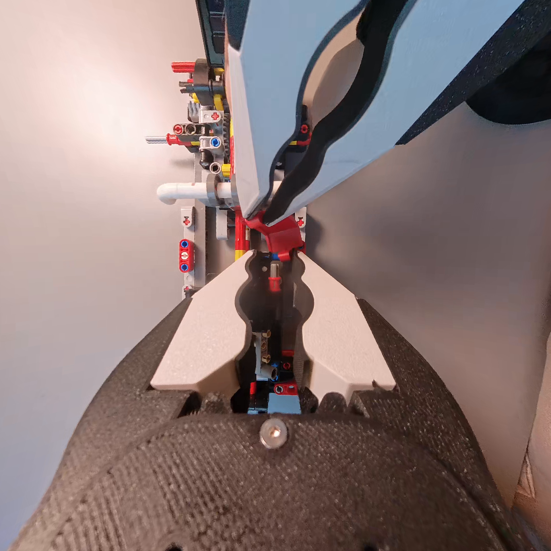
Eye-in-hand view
Prompt: depth of the spot at pixel x=228, y=318
Answer in a sentence.
Response: I'd say 8.5 cm.

Prompt: depth of the spot at pixel x=400, y=87
Answer in a sentence.
Response: I'd say 6.9 cm.

Prompt: depth of the spot at pixel x=135, y=81
Answer in a sentence.
Response: I'd say 17.5 cm.

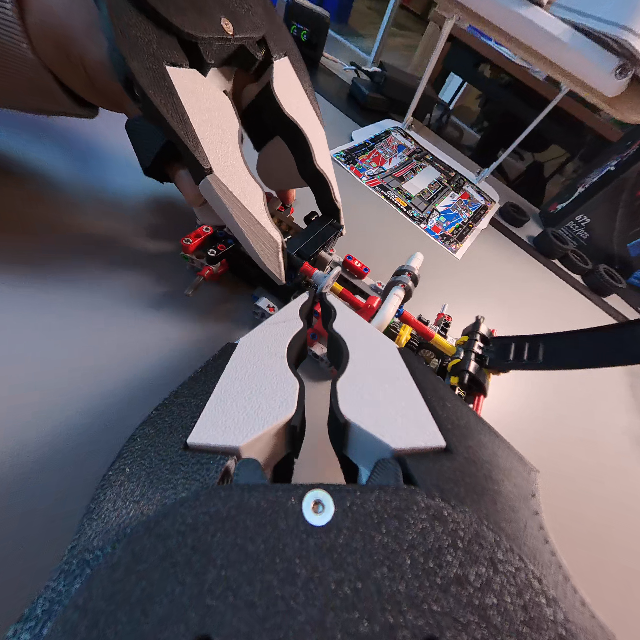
Prompt: depth of the spot at pixel x=371, y=241
Answer in a sentence.
Response: I'd say 26.8 cm.

Prompt: depth of the spot at pixel x=34, y=25
Answer in a sentence.
Response: I'd say 11.9 cm.

Prompt: depth of the spot at pixel x=202, y=338
Answer in a sentence.
Response: I'd say 16.4 cm.

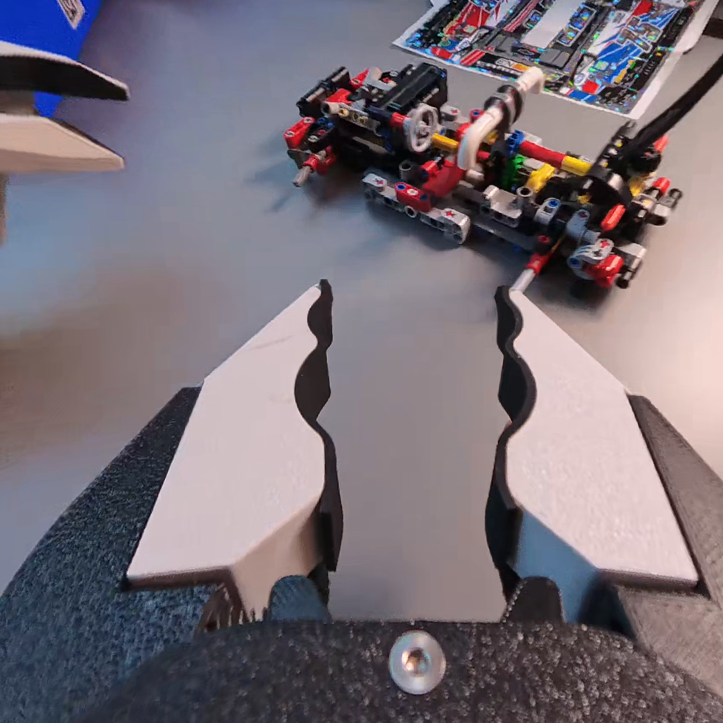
Prompt: depth of the spot at pixel x=610, y=304
Answer in a sentence.
Response: I'd say 22.2 cm.

Prompt: depth of the spot at pixel x=549, y=485
Answer in a sentence.
Response: I'd say 7.2 cm.

Prompt: depth of the spot at pixel x=300, y=354
Answer in a sentence.
Response: I'd say 10.5 cm.

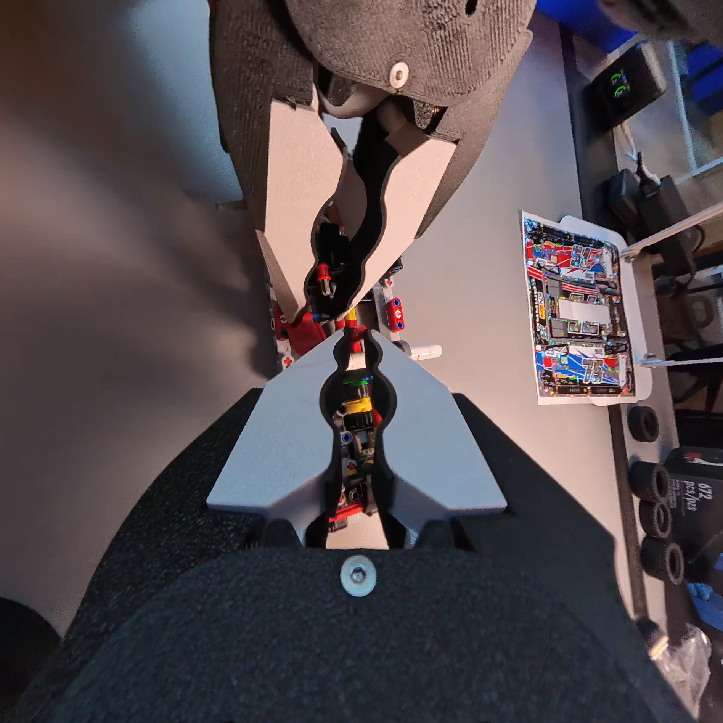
Prompt: depth of the spot at pixel x=166, y=272
Answer in a sentence.
Response: I'd say 16.9 cm.

Prompt: depth of the spot at pixel x=522, y=340
Answer in a sentence.
Response: I'd say 30.3 cm.

Prompt: depth of the spot at pixel x=607, y=351
Answer in a sentence.
Response: I'd say 35.3 cm.

